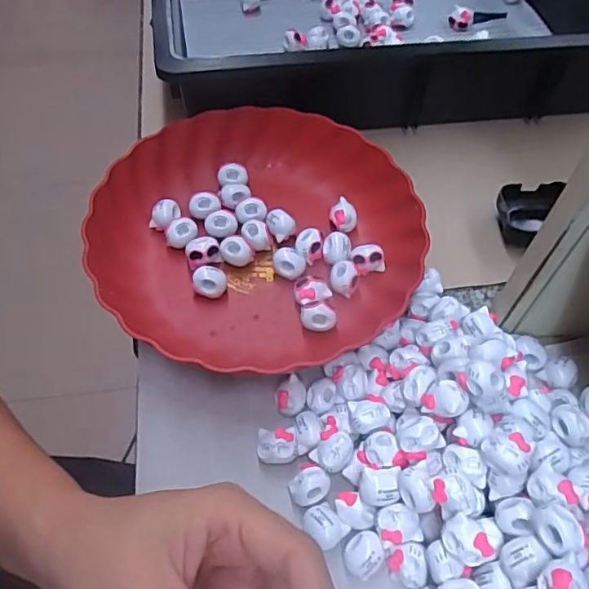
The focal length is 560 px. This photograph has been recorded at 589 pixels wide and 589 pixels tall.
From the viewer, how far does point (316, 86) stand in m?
0.475

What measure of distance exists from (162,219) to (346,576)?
0.290m

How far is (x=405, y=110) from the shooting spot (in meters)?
0.518

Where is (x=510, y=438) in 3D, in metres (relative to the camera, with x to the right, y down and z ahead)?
(0.116, 0.078, 0.300)

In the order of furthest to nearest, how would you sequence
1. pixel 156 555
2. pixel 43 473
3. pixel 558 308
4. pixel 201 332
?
1. pixel 201 332
2. pixel 558 308
3. pixel 43 473
4. pixel 156 555

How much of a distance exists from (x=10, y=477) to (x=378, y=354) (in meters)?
0.239

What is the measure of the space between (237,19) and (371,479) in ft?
1.706

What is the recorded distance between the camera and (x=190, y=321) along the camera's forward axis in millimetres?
415

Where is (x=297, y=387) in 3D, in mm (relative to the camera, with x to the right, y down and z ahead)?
(2, 63, 377)

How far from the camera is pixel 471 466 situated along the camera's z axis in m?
0.314

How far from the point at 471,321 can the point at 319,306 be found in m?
0.107

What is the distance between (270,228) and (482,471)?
0.782 ft

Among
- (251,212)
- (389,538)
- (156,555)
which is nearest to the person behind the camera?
(156,555)

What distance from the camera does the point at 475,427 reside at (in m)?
0.318

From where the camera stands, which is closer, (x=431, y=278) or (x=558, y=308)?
(x=558, y=308)

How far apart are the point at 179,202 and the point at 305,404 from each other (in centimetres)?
20.2

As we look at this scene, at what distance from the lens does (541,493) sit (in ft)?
0.987

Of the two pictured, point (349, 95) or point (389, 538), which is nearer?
point (389, 538)

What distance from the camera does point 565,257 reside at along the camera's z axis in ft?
1.047

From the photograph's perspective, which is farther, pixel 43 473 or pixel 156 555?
pixel 43 473

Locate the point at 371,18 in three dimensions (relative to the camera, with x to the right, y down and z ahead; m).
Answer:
(0.083, -0.298, 0.602)

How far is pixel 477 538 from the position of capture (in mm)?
290

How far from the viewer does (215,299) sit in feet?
1.395
